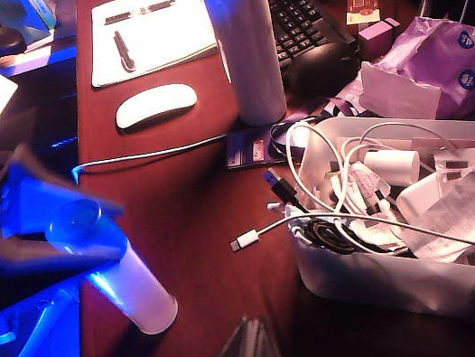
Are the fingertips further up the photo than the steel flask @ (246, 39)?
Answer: no
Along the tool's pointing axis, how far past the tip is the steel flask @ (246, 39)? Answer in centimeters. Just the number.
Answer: 38.6
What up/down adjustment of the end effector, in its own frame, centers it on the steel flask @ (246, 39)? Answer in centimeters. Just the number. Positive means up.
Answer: -3.6
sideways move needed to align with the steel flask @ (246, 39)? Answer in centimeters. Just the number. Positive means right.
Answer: -4.8
